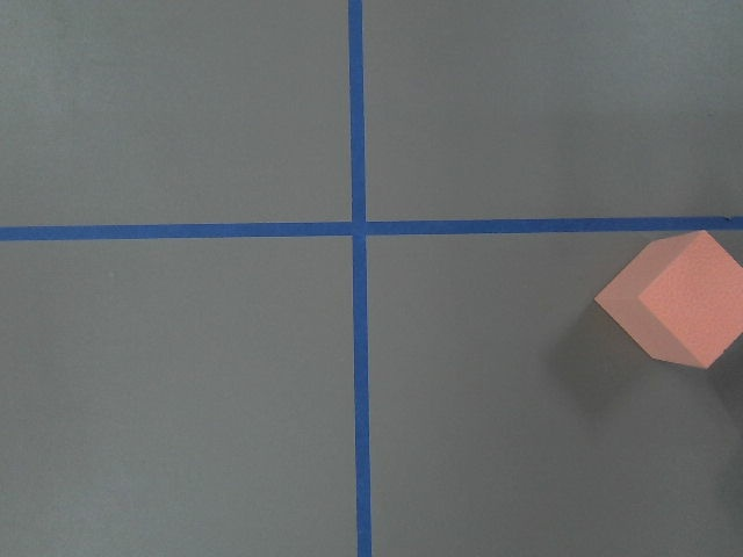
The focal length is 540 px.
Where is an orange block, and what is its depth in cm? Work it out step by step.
Position in the image: (676, 298)
Opposite edges: (638, 254), (729, 345)
Size in the image = √((729 - 638)² + (345 - 254)²) = 129 px
True size ≈ 8.3 cm
Depth = focal length × true size / size in the image = 540 × 8.3 / 129 = 34.7 cm
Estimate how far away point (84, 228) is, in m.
0.382
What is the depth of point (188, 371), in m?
0.380
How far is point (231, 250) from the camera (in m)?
0.383
